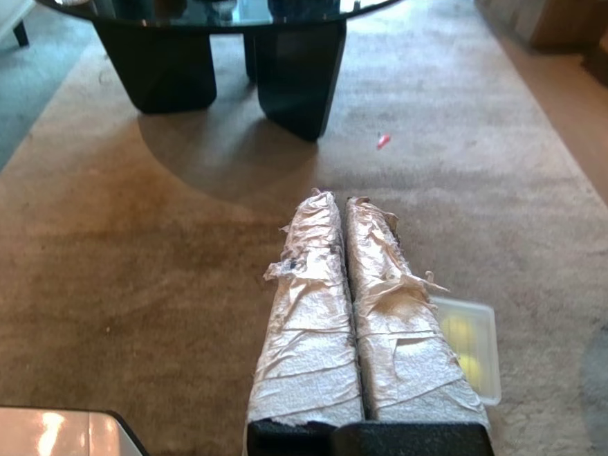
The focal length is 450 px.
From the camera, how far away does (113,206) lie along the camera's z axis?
3.514 ft

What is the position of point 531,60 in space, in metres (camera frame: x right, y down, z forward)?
(0.834, -0.614, 1.633)

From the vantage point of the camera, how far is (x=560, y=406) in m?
0.767

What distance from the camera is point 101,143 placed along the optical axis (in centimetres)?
123.7

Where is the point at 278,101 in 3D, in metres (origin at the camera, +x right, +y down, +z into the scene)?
(-0.073, -0.354, 1.251)

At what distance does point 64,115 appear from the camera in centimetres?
132.1

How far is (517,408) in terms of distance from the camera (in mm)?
763

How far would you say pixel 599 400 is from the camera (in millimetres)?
776

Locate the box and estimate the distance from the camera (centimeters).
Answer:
(483, 345), 77.0 centimeters

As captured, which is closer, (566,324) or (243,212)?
(566,324)

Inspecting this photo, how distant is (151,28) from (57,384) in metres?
0.643

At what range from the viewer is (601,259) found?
99.6 centimetres

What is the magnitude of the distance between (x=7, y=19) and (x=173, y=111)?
1.901 feet

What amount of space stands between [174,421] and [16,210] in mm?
681

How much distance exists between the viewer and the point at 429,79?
59.53 inches

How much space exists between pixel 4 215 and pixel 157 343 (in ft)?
1.792

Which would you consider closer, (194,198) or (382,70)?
(194,198)

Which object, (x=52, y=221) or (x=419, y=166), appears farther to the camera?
(x=419, y=166)
